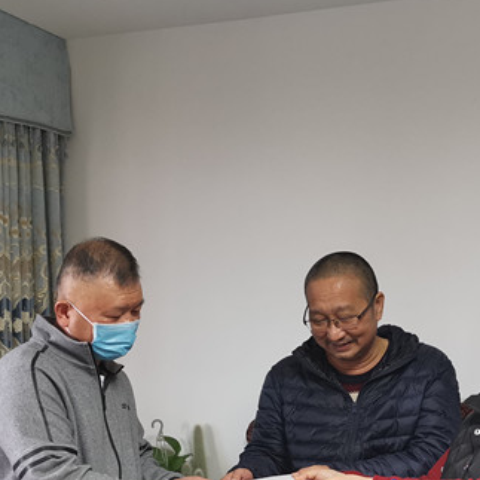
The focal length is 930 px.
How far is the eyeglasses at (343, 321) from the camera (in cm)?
202.0
